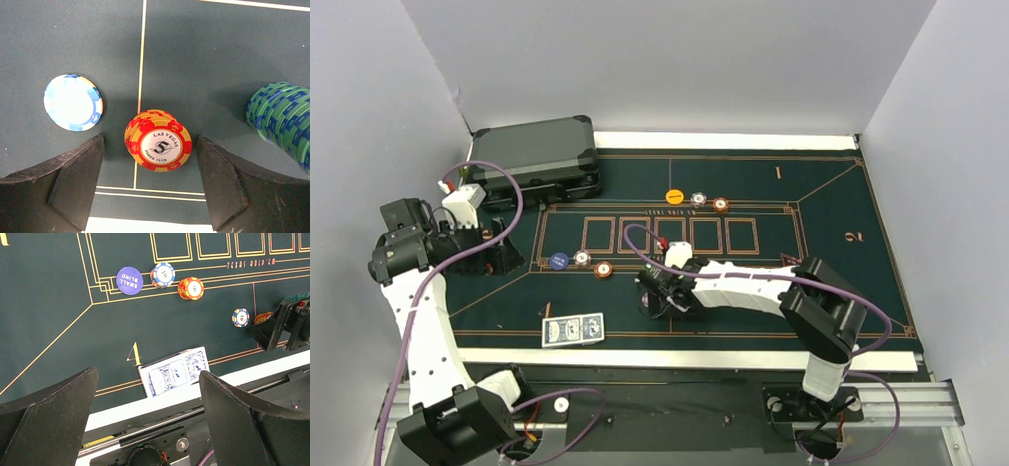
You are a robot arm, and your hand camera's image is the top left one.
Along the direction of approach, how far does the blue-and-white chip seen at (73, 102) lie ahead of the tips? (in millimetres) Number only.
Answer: 9
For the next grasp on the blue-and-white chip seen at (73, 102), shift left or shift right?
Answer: left
